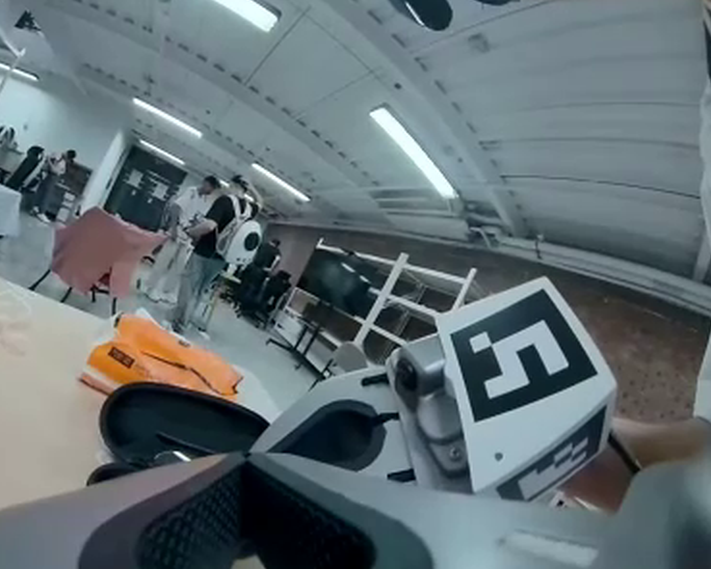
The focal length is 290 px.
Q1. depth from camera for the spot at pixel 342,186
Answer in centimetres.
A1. Roughly 490.1 centimetres from the viewpoint.

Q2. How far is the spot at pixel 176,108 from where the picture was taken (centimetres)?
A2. That's 395.5 centimetres.

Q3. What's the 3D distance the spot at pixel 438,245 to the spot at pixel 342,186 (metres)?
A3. 1.818 metres

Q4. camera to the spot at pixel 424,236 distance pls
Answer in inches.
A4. Somewhere near 180.8 inches.

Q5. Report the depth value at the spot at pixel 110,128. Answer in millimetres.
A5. Roughly 3598 millimetres from the viewpoint.

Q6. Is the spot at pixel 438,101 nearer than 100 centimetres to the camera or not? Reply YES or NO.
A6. NO

